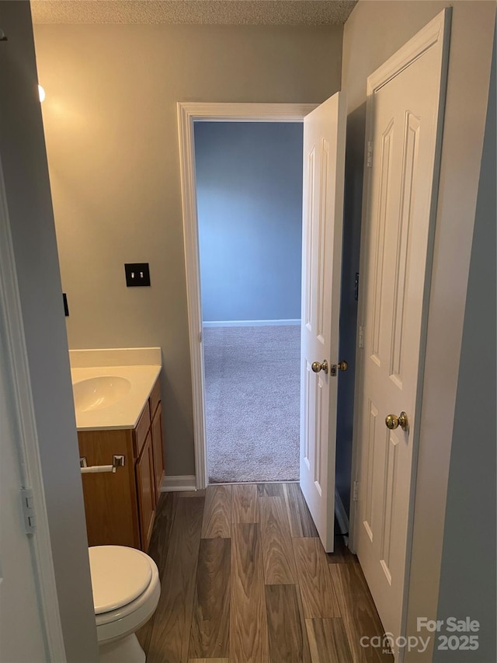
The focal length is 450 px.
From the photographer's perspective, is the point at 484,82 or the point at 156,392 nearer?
the point at 484,82

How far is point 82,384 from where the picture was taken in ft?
7.86

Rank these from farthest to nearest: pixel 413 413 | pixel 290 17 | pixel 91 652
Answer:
pixel 290 17 > pixel 413 413 > pixel 91 652

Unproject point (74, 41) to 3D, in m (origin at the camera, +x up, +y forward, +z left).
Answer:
(1.41, 2.19, 0.84)

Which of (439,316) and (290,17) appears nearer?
(439,316)

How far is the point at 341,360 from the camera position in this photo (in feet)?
7.72

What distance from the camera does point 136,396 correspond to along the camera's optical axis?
7.18 feet

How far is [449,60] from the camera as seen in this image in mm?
1160

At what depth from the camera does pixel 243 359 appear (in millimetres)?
5156

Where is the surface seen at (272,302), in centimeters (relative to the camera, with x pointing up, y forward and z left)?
(40, 623, -33)

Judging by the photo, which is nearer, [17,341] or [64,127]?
[17,341]

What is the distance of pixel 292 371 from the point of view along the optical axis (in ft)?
15.6

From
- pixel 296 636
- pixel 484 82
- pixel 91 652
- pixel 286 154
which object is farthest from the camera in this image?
pixel 286 154

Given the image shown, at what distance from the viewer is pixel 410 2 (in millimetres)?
1395

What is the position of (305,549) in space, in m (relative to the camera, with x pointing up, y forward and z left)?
(-1.09, 2.25, -0.28)

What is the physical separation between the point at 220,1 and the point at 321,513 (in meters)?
2.39

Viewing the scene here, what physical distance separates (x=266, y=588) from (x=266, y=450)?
1210 millimetres

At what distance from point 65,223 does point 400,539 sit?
85.2 inches

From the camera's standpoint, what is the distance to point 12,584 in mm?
802

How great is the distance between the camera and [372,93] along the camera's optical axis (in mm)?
1752

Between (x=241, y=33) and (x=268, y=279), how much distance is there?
13.1 ft

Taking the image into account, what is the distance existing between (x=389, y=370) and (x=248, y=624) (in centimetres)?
120

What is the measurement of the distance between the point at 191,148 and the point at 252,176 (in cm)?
364
